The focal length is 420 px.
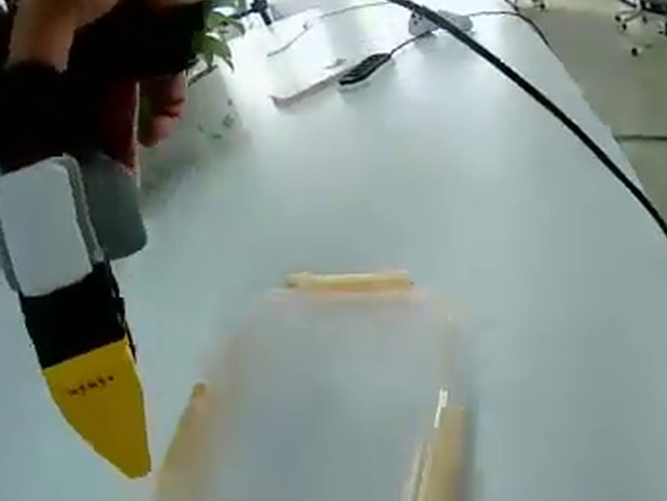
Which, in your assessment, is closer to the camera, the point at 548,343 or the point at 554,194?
the point at 548,343

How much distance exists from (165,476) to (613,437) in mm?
273

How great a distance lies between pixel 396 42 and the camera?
0.739 metres

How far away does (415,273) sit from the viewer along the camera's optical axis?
28.3cm

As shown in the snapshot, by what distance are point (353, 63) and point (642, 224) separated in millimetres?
581

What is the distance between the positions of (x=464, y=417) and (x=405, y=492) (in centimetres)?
5.0

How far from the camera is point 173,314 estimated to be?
353 mm

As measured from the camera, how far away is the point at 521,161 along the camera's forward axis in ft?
1.101

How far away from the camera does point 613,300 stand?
0.210m

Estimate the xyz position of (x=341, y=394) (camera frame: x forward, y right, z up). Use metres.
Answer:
(0.233, 0.004, -0.084)

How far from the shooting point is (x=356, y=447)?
8.06 inches

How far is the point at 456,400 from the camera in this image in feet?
0.671

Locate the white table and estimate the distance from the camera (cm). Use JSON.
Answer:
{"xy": [533, 216], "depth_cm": 28.4}

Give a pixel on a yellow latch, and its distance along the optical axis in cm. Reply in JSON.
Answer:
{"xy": [351, 284], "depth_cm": 29.6}

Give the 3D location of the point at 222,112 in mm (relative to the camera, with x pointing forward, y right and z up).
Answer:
(574, -164, 207)

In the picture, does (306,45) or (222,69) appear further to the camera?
(306,45)

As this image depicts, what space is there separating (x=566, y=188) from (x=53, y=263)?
0.332 m

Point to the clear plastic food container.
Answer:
[331, 490]

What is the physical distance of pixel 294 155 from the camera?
1.596 ft

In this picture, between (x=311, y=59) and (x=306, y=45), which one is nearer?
(x=311, y=59)
